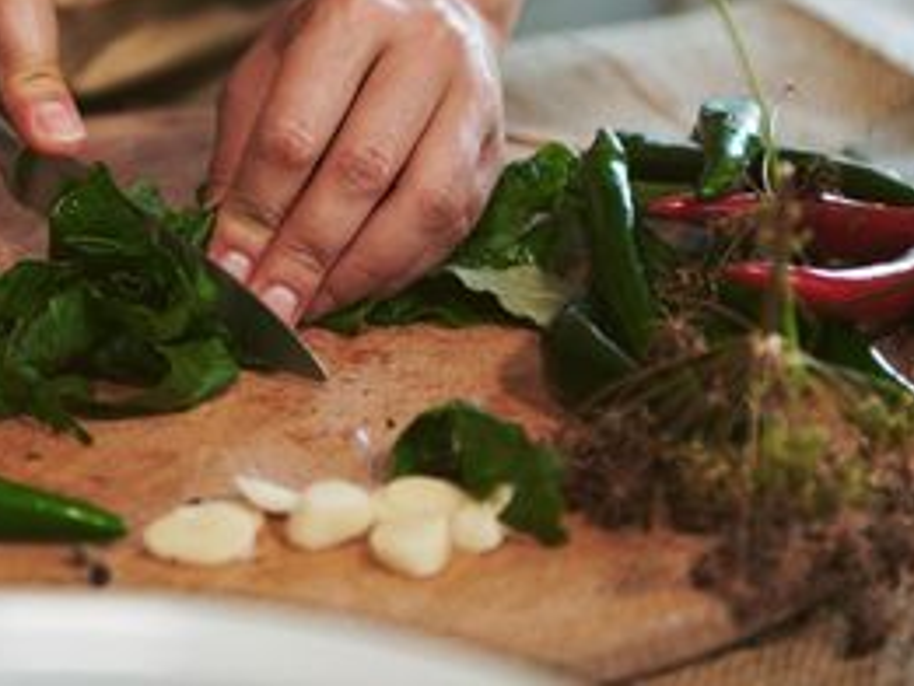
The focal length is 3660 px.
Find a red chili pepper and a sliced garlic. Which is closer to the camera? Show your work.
Red chili pepper: at (821, 222), depth ≈ 103.6 cm
Sliced garlic: at (204, 533), depth ≈ 89.2 cm
Comparison: 89.2 < 103.6
Closer: sliced garlic
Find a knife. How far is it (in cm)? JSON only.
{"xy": [54, 176], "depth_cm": 98.7}
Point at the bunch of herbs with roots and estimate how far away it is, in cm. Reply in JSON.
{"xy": [761, 435], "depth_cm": 87.9}
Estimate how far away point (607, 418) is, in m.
0.898
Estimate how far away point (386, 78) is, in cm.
101.4
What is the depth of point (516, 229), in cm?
103.2
